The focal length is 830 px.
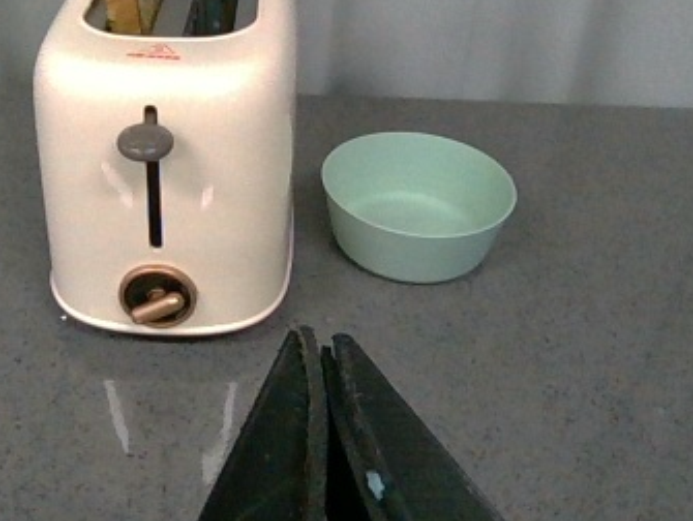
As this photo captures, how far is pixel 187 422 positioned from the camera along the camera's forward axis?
406 millimetres

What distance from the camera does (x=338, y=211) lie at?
1.628ft

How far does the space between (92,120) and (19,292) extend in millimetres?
158

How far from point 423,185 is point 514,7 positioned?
21.3 centimetres

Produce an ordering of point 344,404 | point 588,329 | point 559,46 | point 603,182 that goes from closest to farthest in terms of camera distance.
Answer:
point 344,404 → point 588,329 → point 603,182 → point 559,46

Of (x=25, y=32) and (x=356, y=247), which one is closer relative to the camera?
(x=356, y=247)

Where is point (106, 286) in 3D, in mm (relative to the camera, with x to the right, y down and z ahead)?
(-122, 13, 411)

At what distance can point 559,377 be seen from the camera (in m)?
0.461

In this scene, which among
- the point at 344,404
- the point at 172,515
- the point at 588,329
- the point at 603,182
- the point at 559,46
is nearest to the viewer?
the point at 344,404

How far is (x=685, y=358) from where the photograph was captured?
1.587ft

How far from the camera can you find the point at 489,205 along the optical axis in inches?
21.34

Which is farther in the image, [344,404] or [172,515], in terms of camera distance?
[172,515]

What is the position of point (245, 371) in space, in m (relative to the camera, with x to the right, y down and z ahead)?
(-0.054, 0.058, 0.439)

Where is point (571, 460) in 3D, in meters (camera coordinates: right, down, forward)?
(0.105, 0.093, 0.416)

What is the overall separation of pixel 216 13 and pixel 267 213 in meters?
0.116

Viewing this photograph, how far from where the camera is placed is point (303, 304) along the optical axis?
0.485m

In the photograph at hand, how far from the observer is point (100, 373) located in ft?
1.394

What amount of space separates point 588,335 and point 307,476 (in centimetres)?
43.9

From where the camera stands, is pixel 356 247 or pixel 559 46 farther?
pixel 559 46

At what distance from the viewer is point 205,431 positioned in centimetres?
40.2

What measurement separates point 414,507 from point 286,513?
1.1cm

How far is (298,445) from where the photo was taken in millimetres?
78
